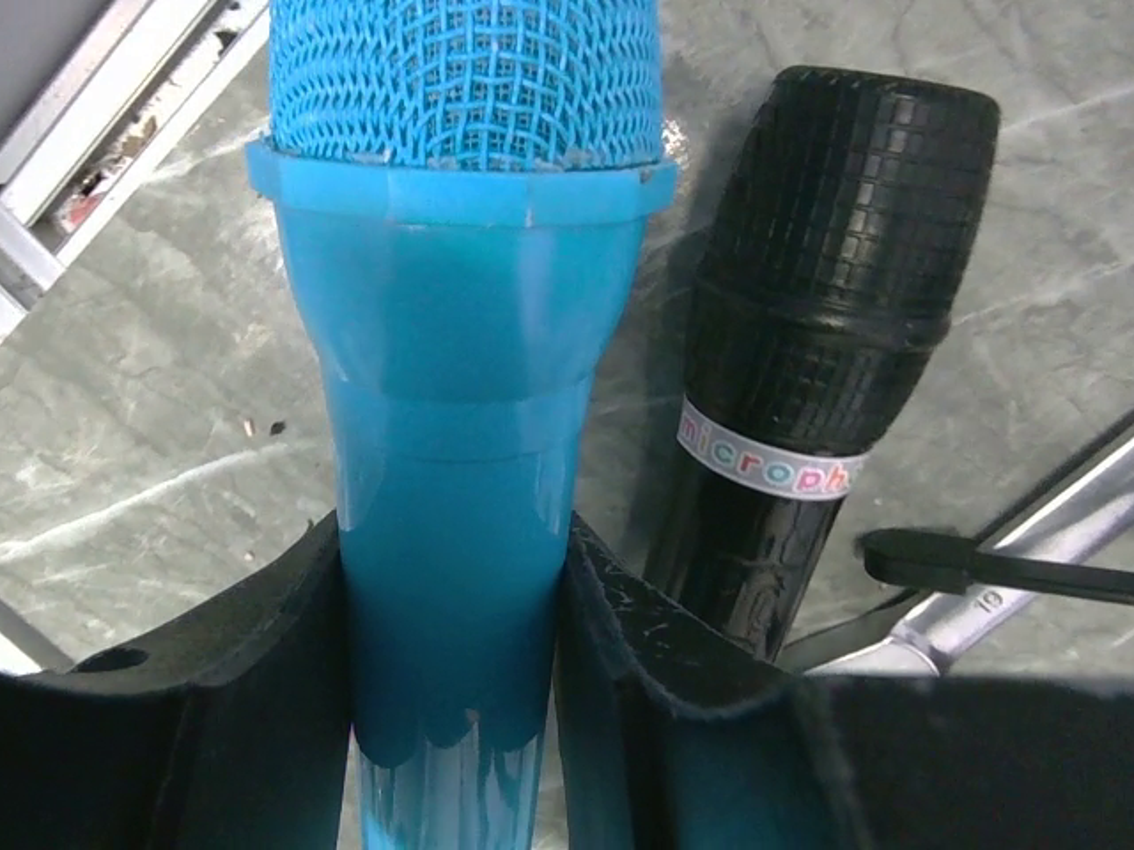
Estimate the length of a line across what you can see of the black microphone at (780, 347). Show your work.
True span: about 4.0 cm
Opposite edges: (690, 319), (913, 389)
Apparent span = sqrt((913 - 690)^2 + (389 - 319)^2) = 234 px
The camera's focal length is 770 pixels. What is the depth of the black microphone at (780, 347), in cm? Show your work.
Depth = focal length * true span / apparent span = 770 * 4.0 / 234 = 13.2 cm
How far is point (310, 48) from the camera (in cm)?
7.4
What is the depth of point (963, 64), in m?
0.146
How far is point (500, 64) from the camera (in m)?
0.071
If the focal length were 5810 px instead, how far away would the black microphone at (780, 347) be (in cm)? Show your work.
Depth = focal length * true span / apparent span = 5810 * 4.0 / 234 = 99.3 cm
